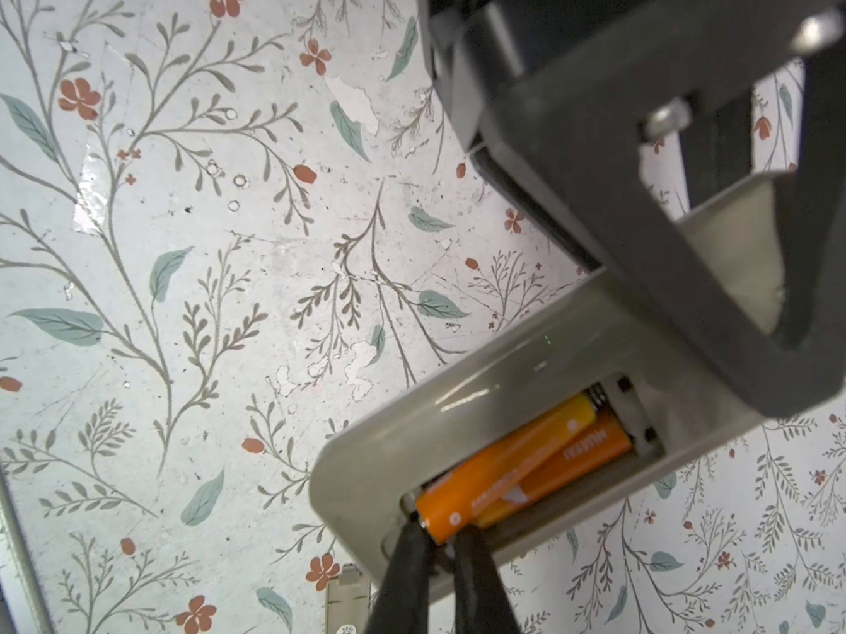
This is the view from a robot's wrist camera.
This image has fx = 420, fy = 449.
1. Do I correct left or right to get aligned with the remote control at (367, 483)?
Left.
